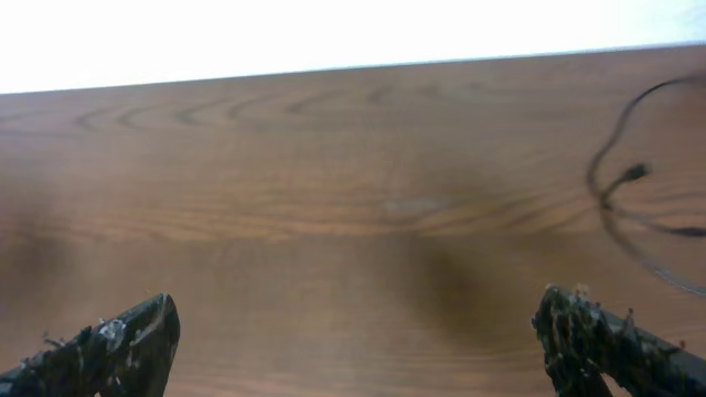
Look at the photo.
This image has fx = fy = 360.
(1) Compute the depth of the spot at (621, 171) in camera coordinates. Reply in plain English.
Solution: Somewhere near 45.2 centimetres.
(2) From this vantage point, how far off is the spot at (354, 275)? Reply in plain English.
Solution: Roughly 40.9 centimetres from the viewpoint.
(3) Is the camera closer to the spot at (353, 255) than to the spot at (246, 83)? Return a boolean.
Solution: true
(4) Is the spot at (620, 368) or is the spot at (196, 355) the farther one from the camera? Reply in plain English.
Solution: The spot at (196, 355) is further.
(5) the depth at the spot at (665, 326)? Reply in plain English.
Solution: I'd estimate 34.3 centimetres.
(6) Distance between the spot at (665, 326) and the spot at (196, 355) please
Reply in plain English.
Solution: Roughly 46.9 centimetres in a straight line.
